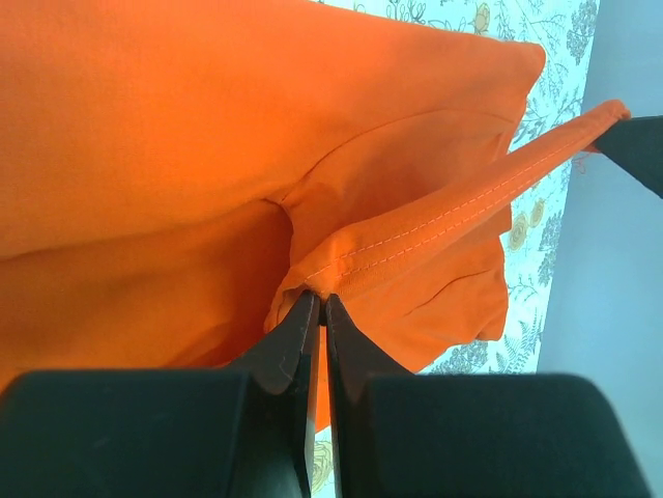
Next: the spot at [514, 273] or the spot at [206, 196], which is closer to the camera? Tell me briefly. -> Going with the spot at [206, 196].
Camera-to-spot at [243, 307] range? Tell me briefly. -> Depth: 18.9 cm.
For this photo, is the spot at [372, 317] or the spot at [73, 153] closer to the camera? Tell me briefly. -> The spot at [73, 153] sits closer.
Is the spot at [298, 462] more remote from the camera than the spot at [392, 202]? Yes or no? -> no
